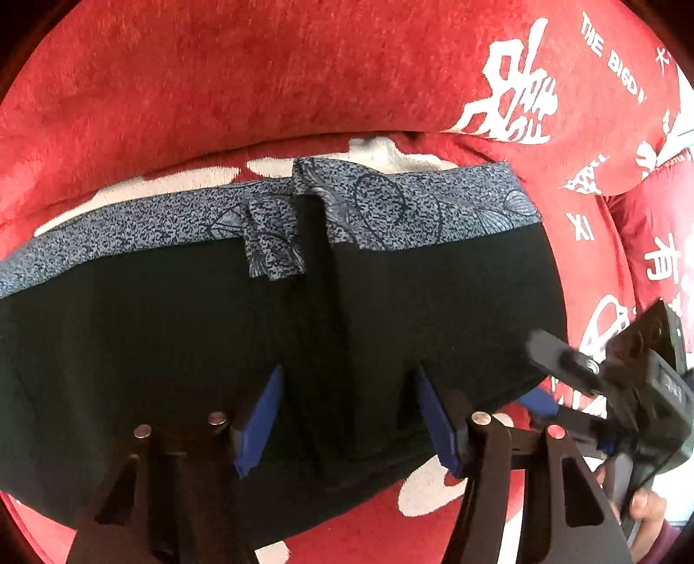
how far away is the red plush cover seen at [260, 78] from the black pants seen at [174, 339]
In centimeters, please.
13.5
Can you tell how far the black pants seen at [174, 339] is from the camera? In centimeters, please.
10.5
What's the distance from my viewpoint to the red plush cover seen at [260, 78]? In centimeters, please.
9.6
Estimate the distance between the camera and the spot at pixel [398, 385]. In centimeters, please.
11.3
